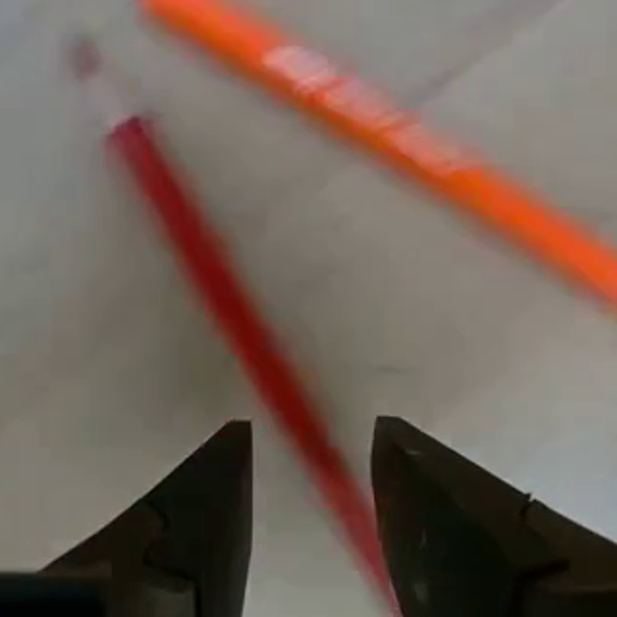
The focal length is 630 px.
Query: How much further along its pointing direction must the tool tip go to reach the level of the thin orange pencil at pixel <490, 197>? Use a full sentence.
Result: The axial distance from the jaws to the thin orange pencil at pixel <490, 197> is 0.9 in.
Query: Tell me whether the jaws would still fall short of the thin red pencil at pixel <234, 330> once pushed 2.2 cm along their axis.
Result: no
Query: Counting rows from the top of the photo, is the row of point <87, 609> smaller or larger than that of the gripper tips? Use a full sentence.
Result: The row number is larger for point <87, 609>.
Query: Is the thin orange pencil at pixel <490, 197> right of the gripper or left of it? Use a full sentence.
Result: Measured against the claw, the thin orange pencil at pixel <490, 197> lies right.
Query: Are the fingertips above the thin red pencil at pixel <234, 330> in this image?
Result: No.
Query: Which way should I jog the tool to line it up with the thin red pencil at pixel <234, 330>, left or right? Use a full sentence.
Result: With respect to the fingers, the thin red pencil at pixel <234, 330> is located on the left.
